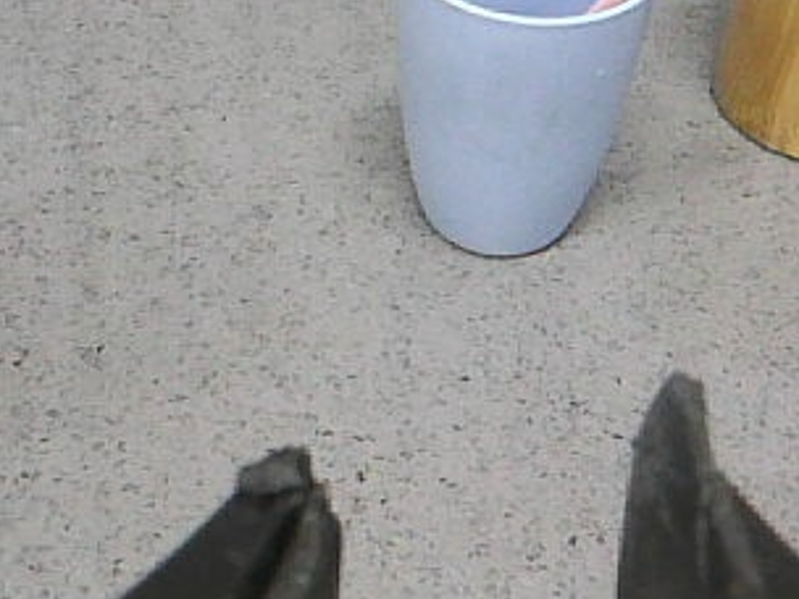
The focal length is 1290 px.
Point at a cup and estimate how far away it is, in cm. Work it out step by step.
Location: (513, 74)
Edge pixels: (400, 64), (634, 64)
Span in the image = 634 - 400 = 234 px
Actual span ≈ 6.9 cm
Depth = focal length × actual span / span in the image = 1290 × 6.9 / 234 = 38.0 cm
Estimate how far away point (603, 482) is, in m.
0.37
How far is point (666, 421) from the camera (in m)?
0.12
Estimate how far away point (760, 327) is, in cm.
41.9
